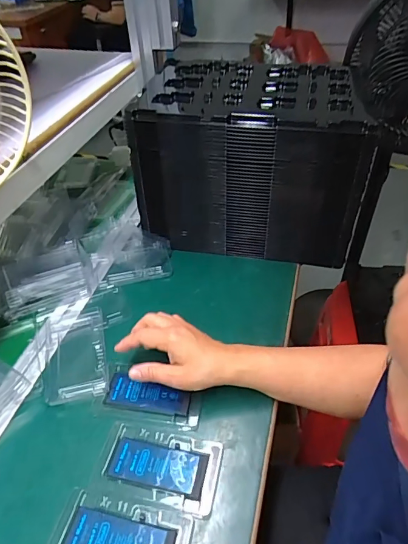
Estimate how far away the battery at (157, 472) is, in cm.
43.4
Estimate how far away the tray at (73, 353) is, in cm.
53.4
